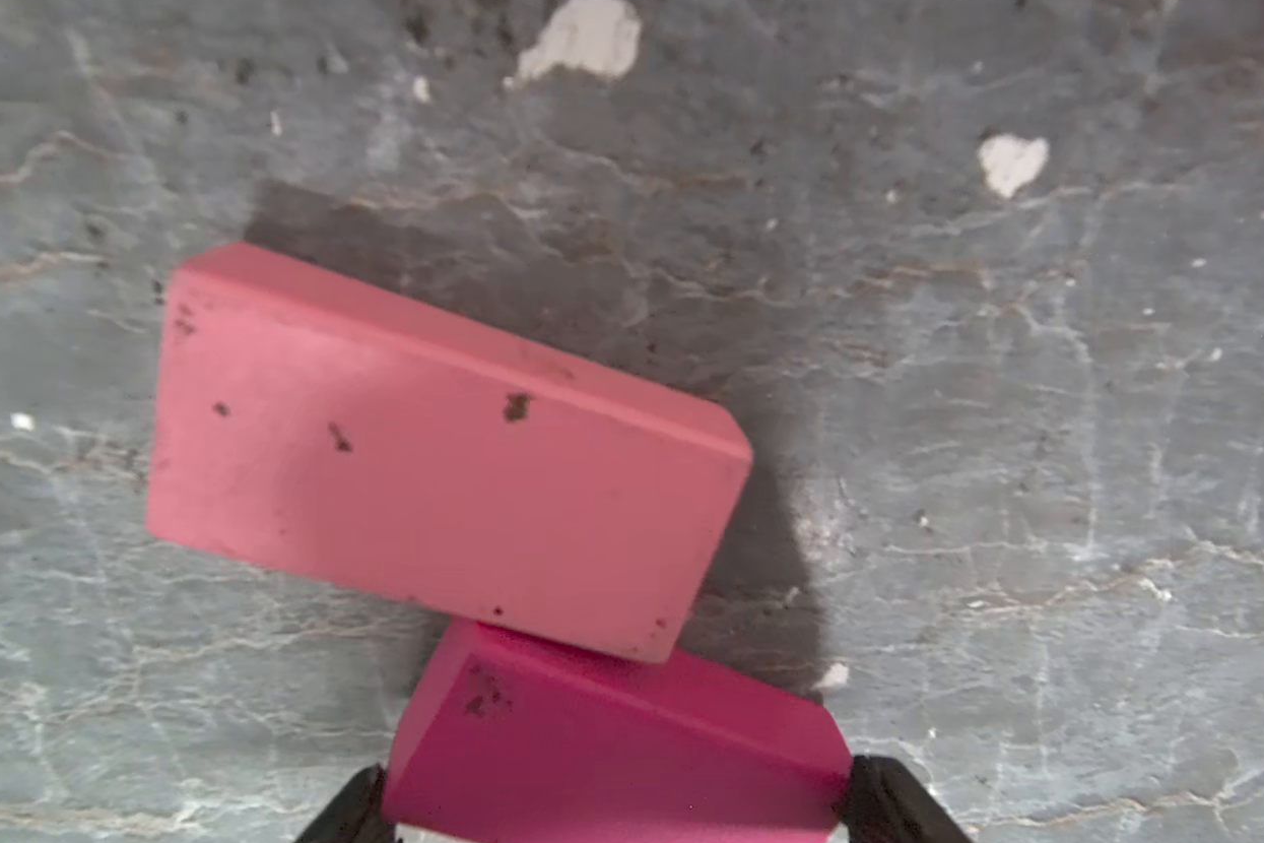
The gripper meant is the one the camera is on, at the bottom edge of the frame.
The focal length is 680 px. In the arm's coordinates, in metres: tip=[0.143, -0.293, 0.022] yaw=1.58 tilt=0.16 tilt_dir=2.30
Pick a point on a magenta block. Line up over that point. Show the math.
Magenta block: at (635, 824)
Spot straight below the gripper: (626, 814)
Error right in the image ≈ 0.001 m
Error up in the image ≈ 0.003 m
Image right, in the arm's axes = (cos(yaw), sin(yaw)) = (cos(1.58), sin(1.58)) = (-0.009, 1.000)
Image up, in the arm's axes = (-sin(yaw), cos(yaw)) = (-1.000, -0.009)
Move = error right × image right + error up × image up = 0.001 × (-0.009, 1.000) + 0.003 × (-1.000, -0.009) = (-0.003, 0.001) m
New position = tip + move = (0.143, -0.293) + (-0.003, 0.001) = (0.140, -0.292) m
Distance to move = √((-0.003)² + 0.001²) = 0.003 m
Already lined up (within 0.02 m)? 0.003 < 0.02, so yes
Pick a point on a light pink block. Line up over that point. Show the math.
Light pink block: at (431, 448)
Spot straight below the gripper: (626, 814)
Error right in the image ≈ -0.021 m
Error up in the image ≈ 0.054 m
Image right, in the arm's axes = (cos(yaw), sin(yaw)) = (cos(1.58), sin(1.58)) = (-0.009, 1.000)
Image up, in the arm's axes = (-sin(yaw), cos(yaw)) = (-1.000, -0.009)
Move = error right × image right + error up × image up = -0.021 × (-0.009, 1.000) + 0.054 × (-1.000, -0.009) = (-0.054, -0.021) m
New position = tip + move = (0.143, -0.293) + (-0.054, -0.021) = (0.089, -0.314) m
Distance to move = √((-0.054)² + (-0.021)²) = 0.058 m
Already lined up (within 0.02 m)? 0.058 ≥ 0.02, so no
